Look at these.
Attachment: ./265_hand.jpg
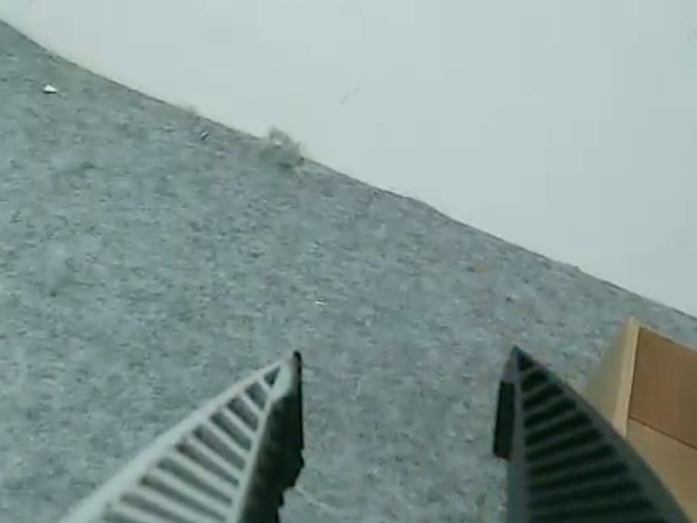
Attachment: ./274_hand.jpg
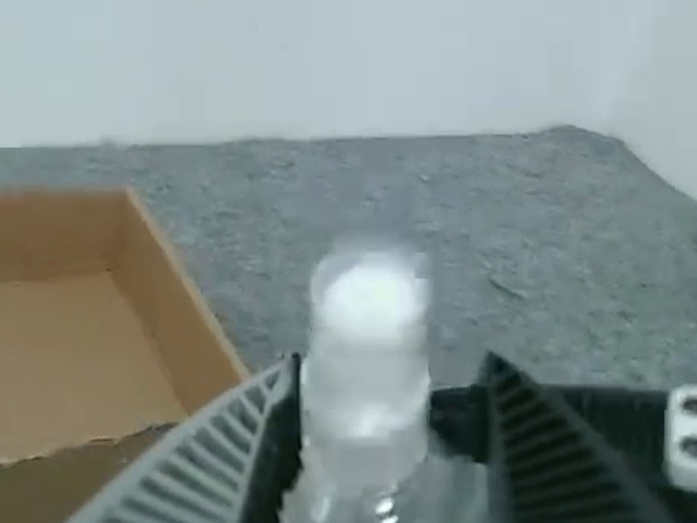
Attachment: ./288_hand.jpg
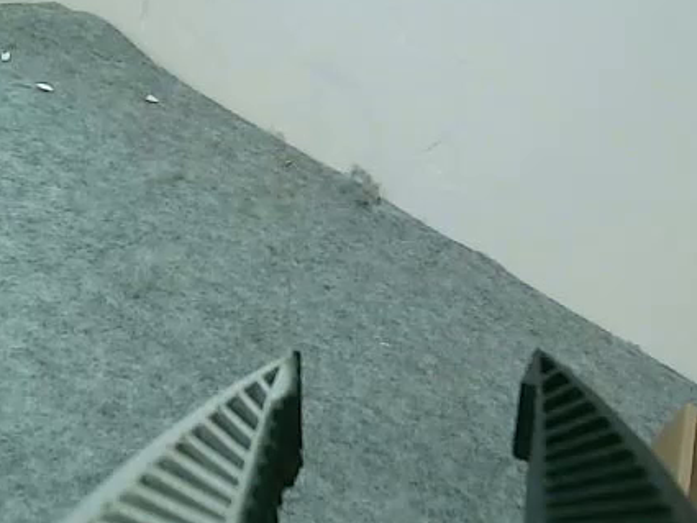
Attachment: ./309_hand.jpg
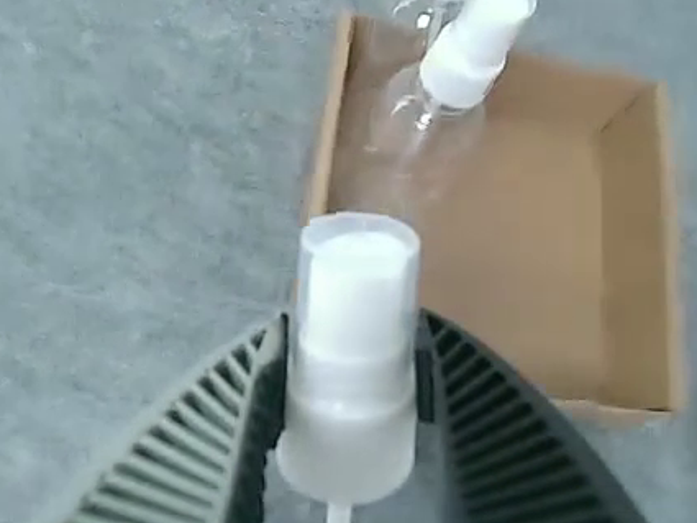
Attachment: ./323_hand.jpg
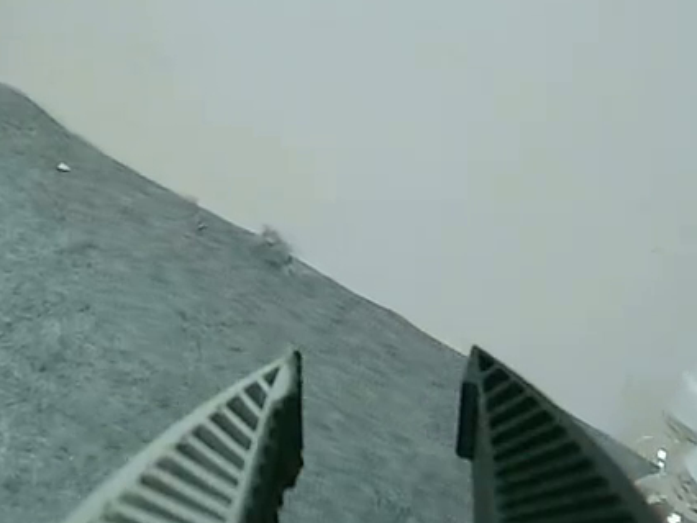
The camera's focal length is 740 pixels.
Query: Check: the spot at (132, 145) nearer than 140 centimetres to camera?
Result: Yes
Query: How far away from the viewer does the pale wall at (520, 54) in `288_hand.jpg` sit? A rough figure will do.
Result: Maybe 44 centimetres.
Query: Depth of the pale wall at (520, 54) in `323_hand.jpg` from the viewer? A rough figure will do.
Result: It's roughly 44 centimetres from the lens.
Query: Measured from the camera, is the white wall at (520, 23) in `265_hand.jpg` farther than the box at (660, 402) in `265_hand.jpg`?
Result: Yes
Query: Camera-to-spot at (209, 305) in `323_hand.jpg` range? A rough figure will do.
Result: It's 45 centimetres away.
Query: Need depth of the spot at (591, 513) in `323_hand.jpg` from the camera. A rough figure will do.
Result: Roughly 9 centimetres.
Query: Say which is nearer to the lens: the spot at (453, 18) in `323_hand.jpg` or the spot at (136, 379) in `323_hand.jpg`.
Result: The nearer one is the spot at (136, 379) in `323_hand.jpg`.
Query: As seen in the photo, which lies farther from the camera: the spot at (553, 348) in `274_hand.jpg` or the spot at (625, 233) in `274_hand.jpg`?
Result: The spot at (625, 233) in `274_hand.jpg`, I'd say.
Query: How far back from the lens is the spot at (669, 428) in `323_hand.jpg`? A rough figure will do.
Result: It's roughly 31 centimetres from the lens.
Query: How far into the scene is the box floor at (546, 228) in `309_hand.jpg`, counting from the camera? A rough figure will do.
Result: Somewhere near 37 centimetres.
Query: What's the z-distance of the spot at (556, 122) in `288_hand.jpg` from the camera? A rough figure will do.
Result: The depth is 44 centimetres.
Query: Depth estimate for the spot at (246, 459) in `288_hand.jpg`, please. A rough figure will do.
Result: Maybe 10 centimetres.
